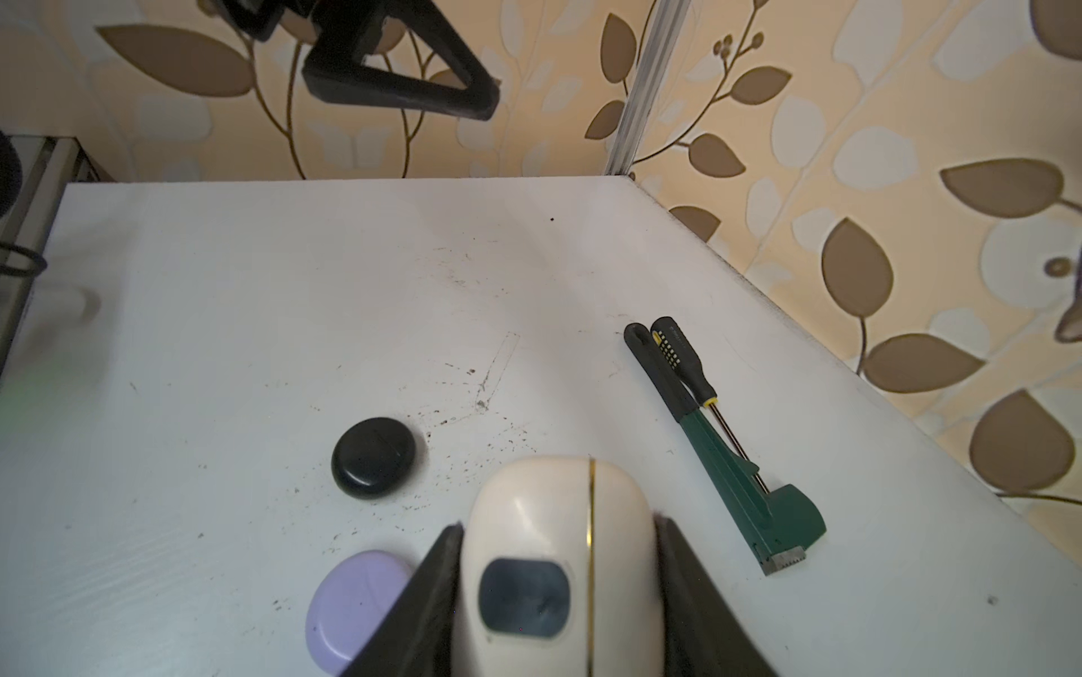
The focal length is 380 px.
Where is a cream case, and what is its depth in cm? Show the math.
Pixel: (553, 585)
Opposite edges: (460, 566), (657, 566)
Span in the image = 657 - 460 = 197 px
Actual span ~ 4.1 cm
Depth = focal length * actual span / span in the image = 380 * 4.1 / 197 = 7.9 cm
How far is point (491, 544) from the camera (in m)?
0.078
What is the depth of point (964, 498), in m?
0.363
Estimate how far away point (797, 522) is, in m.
0.273
